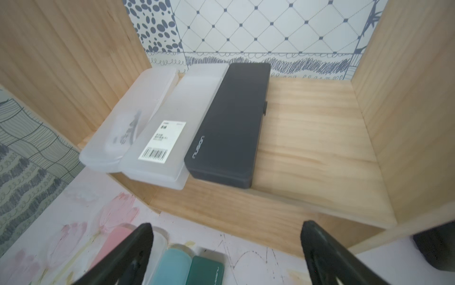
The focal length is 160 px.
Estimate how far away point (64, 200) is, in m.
0.506
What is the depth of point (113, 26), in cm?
25.6
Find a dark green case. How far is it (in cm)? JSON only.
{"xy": [206, 273], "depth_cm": 32.6}
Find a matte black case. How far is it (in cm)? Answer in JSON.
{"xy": [220, 157], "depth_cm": 15.3}
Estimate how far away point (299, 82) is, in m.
0.260
